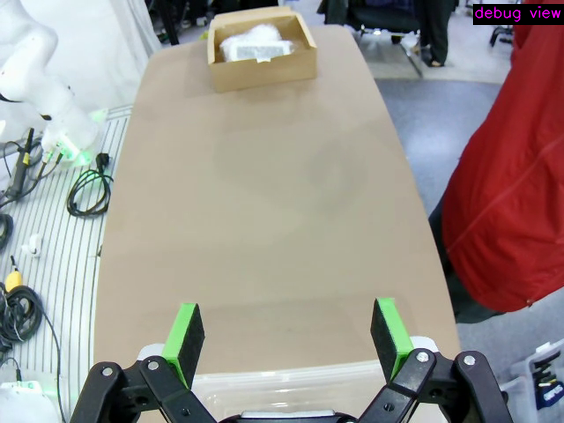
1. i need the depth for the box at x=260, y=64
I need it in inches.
around 26.1 inches
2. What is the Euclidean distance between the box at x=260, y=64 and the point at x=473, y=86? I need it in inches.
around 83.6 inches
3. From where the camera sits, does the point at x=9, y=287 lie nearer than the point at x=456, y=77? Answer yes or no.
yes
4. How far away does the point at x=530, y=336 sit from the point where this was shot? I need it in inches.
around 46.8 inches
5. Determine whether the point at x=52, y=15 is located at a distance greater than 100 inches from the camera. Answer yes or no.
no
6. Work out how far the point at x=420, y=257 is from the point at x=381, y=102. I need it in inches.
around 14.5 inches
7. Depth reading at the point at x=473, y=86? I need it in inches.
around 78.8 inches
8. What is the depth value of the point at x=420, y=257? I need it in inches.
around 19.5 inches
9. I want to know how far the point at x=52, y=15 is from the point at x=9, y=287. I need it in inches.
around 60.2 inches
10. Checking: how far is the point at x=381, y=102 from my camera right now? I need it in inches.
around 26.2 inches
